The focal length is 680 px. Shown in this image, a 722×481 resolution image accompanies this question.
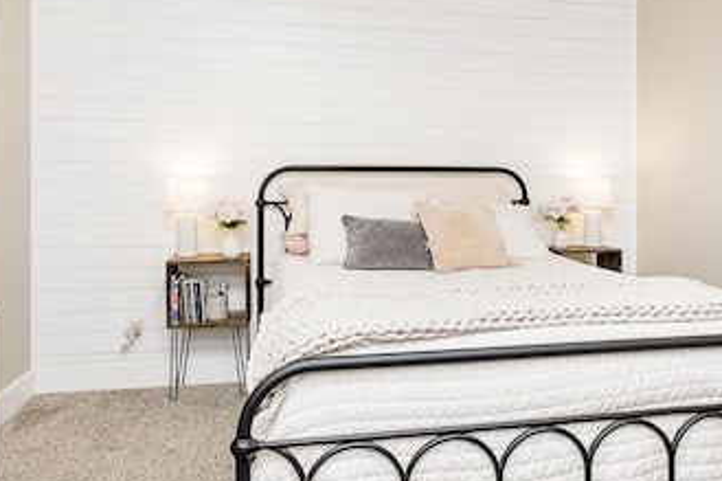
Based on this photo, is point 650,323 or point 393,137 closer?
point 650,323

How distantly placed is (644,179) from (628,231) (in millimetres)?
367

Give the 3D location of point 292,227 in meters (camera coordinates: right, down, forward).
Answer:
(-0.36, -0.09, 3.78)

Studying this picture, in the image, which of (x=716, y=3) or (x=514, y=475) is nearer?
(x=514, y=475)

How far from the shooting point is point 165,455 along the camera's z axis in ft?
10.1

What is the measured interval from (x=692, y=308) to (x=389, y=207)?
1.83 metres

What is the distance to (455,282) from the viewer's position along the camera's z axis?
9.49ft

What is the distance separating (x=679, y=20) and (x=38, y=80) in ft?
11.9

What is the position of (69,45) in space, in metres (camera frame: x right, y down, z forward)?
(-1.58, -1.08, 3.80)

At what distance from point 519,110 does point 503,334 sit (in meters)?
2.56

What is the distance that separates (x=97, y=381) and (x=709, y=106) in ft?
12.0

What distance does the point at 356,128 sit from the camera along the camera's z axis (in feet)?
13.3

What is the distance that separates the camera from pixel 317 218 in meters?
3.59

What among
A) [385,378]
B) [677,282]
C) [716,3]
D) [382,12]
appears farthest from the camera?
[382,12]

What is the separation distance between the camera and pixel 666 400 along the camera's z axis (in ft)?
6.41

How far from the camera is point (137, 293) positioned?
13.1 ft

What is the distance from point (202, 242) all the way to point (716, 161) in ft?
9.35

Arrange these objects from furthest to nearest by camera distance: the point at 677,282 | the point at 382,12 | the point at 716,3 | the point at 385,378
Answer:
the point at 382,12, the point at 716,3, the point at 677,282, the point at 385,378

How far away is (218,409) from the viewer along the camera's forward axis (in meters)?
3.64

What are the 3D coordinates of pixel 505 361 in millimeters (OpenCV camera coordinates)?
(402, 323, 1896)

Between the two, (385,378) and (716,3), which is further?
(716,3)

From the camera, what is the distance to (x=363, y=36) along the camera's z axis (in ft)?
13.2

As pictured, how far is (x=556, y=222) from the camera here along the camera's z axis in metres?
4.14
